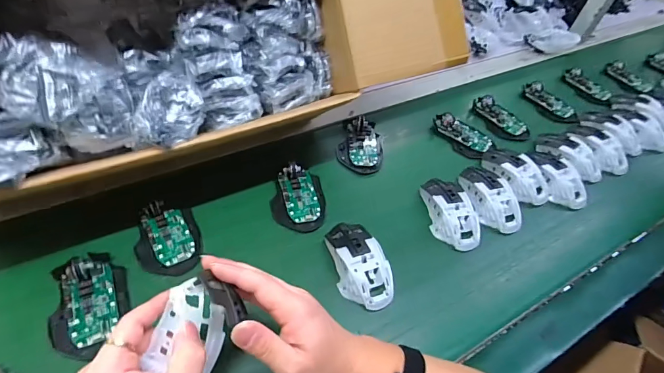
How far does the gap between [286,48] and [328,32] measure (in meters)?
0.065

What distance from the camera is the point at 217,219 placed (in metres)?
0.496

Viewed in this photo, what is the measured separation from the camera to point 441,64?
20.72 inches

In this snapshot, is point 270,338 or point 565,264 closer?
point 270,338

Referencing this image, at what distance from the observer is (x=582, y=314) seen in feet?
1.579

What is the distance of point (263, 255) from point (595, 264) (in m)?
0.456

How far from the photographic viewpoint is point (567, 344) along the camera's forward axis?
1.494 ft

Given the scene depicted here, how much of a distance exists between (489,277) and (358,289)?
0.594 feet

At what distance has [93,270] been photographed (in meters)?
0.429

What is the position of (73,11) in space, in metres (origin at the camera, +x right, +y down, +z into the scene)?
(-0.289, -0.196, 0.430)

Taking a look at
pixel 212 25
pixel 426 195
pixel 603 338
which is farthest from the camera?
pixel 603 338

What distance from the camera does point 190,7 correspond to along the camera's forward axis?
0.431 meters

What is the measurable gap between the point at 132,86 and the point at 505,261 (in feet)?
1.638

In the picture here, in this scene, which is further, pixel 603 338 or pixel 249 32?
pixel 603 338

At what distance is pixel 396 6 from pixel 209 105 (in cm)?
26.7

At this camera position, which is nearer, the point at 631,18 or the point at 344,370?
the point at 344,370

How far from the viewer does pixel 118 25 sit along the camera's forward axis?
1.429ft

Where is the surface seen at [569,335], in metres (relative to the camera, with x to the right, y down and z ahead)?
(0.285, 0.179, 0.461)

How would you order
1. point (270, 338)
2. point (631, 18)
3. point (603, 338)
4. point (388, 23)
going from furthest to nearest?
point (631, 18) > point (603, 338) > point (388, 23) > point (270, 338)

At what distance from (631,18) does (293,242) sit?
1228 mm

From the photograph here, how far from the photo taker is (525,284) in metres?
0.494

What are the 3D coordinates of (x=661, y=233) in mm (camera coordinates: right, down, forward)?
(480, 69, 560)

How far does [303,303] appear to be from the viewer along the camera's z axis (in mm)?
333
